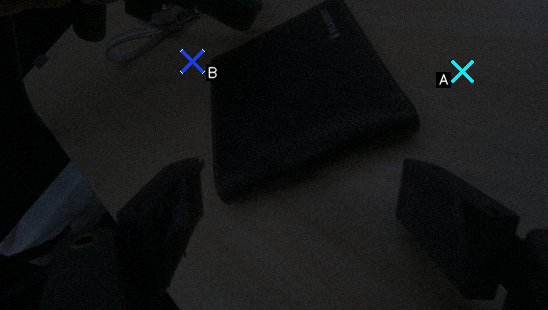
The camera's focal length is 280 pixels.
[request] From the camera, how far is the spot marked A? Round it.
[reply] 13 cm
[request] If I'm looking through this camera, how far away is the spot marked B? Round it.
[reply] 24 cm
